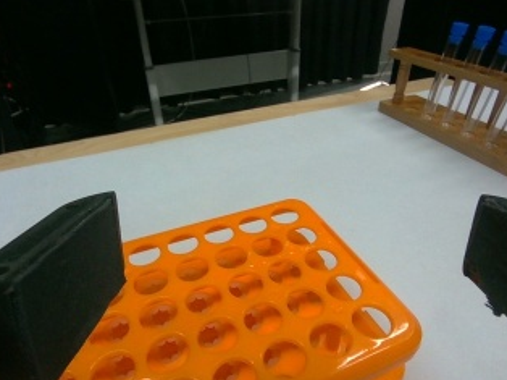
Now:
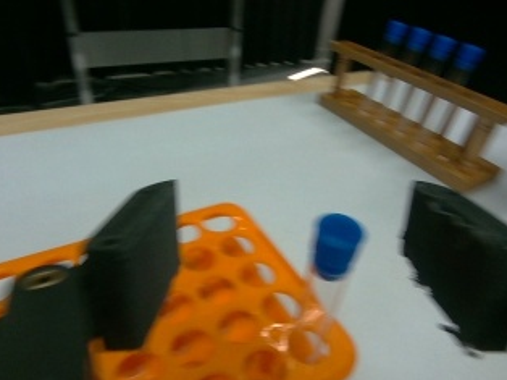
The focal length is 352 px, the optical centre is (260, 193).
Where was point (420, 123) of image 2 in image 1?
[489, 123]
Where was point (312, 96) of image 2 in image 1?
[373, 104]
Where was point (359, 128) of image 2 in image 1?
[423, 132]
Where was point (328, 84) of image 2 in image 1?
[389, 93]
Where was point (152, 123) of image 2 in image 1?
[221, 137]
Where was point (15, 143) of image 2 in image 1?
[108, 158]
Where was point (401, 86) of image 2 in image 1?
[466, 87]
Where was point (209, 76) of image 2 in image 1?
[270, 97]
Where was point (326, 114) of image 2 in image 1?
[389, 120]
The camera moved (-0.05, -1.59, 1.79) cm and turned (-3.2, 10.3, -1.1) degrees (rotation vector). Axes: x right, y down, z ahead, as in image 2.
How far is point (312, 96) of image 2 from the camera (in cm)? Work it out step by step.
Match in image 1: (373, 104)
Lens distortion: small
With the camera's turn undone = (373, 104) rotated by (3.2, -10.3, 1.1) degrees = (309, 88)
Shift in y = 88 - 96 = -8 px, too small to triangulate
Depth by eye ≈ 52.8 cm
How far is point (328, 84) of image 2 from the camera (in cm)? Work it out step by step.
Match in image 1: (389, 93)
Lens distortion: small
With the camera's turn undone = (389, 93) rotated by (3.2, -10.3, 1.1) degrees = (324, 79)
Shift in y = 79 - 84 = -5 px, too small to triangulate
Depth by eye ≈ 63.8 cm
